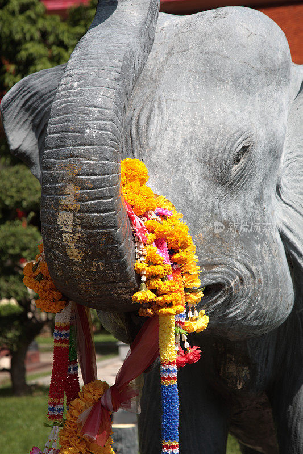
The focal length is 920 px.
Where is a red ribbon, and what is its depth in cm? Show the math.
Location: (122, 385)
Opposite edges: (90, 437), (157, 315)
Apparent span = √((157 - 90)² + (437 - 315)²) = 139 px
Actual span ≈ 29.5 cm
Depth = focal length × actual span / apparent span = 920 × 29.5 / 139 = 195.3 cm
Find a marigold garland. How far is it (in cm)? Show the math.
Location: (43, 284)
Opposite edges: (38, 244), (54, 313)
Apparent span = √((54 - 38)² + (313 - 244)²) = 71 px
Actual span ≈ 14.8 cm
Depth = focal length × actual span / apparent span = 920 × 14.8 / 71 = 191.8 cm
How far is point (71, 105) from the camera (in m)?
1.724
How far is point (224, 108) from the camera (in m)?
1.984
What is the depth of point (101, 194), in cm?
169.5
